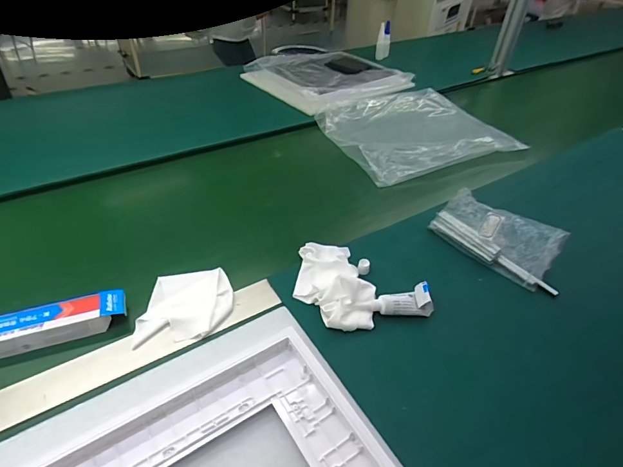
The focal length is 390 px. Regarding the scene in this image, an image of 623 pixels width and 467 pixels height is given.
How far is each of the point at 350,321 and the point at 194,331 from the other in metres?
0.19

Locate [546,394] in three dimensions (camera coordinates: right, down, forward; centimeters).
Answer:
(34.4, 23.6, 57.3)

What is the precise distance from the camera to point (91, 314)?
0.47 m

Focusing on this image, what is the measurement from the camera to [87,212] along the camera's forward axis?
76.5 centimetres

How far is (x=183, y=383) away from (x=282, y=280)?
186 millimetres

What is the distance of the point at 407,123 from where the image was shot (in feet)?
3.28

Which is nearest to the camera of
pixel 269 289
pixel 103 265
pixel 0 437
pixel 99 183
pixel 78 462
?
pixel 78 462

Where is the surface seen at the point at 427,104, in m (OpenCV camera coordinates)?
(0.303, -0.338, 1.027)

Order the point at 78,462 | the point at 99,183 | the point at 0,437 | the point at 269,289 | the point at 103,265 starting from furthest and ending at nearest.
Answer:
the point at 99,183 > the point at 103,265 > the point at 269,289 > the point at 0,437 > the point at 78,462

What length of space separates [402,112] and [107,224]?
0.74m

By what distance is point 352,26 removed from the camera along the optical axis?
5.954 ft

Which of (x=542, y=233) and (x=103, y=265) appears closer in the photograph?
(x=542, y=233)

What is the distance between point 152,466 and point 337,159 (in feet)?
1.98

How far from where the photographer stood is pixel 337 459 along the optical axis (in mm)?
361

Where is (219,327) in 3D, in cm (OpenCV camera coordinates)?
(-11.3, 11.6, 48.2)

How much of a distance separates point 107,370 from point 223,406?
0.476ft

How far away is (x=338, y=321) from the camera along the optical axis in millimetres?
478

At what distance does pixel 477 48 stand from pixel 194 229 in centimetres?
158.0

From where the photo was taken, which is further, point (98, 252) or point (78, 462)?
point (98, 252)

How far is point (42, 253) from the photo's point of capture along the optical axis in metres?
0.67

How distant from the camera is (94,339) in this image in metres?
0.51

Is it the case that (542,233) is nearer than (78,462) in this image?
No

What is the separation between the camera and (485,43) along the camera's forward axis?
5.573 ft
